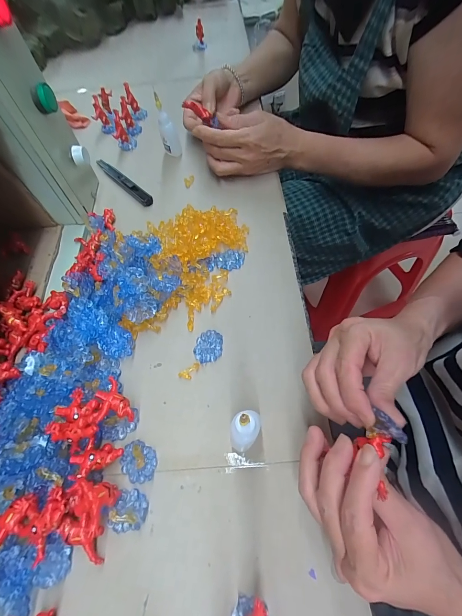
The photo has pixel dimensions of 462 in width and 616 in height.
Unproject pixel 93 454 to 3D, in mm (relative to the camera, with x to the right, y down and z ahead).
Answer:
(-124, 132, 262)

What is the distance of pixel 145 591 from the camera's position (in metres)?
0.231

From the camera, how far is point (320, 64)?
469 millimetres

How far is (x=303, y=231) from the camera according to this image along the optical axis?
56.1cm

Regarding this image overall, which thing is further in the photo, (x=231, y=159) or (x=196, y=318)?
(x=231, y=159)

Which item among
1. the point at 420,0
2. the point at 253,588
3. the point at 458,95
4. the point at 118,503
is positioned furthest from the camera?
the point at 458,95

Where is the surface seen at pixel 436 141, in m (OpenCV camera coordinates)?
(0.288, -0.233, 0.406)

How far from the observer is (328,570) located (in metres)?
0.230

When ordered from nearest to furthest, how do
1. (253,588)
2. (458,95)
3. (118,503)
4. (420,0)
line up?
(253,588) → (118,503) → (420,0) → (458,95)

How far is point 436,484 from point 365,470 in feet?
0.704

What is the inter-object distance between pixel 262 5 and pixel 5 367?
157.6 cm

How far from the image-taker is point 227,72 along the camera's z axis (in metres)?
0.488

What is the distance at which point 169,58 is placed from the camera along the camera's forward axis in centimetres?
84.7

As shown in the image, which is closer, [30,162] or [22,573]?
[22,573]

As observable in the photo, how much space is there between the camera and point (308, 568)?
23.1 centimetres

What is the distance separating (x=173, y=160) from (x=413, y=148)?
37.5 cm

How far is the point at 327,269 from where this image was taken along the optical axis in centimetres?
64.5

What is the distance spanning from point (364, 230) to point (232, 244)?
0.302 metres

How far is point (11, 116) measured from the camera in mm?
290

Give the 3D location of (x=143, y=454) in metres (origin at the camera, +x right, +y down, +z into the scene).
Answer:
(-0.082, 0.137, 0.272)

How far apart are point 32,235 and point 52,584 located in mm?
381

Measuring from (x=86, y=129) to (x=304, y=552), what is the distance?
71.0 centimetres

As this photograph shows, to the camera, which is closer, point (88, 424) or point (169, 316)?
point (88, 424)
